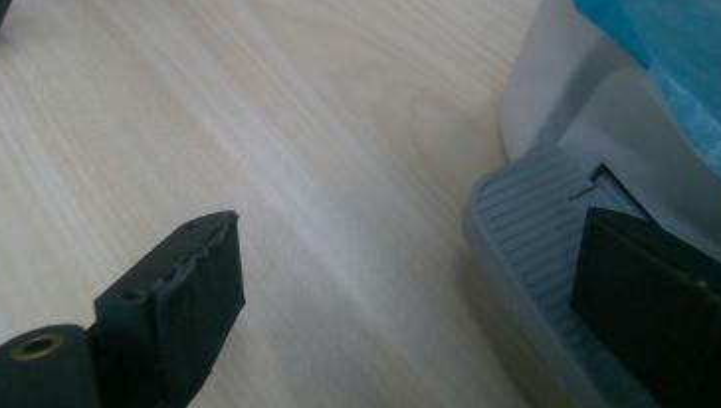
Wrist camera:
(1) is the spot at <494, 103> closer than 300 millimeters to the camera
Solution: Yep.
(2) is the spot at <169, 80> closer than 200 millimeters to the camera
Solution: Yep.
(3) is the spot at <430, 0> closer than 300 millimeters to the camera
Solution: Yep.
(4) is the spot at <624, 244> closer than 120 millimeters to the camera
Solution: Yep.
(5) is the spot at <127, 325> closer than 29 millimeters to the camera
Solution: Nope.
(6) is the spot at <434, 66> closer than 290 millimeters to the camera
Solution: Yep.
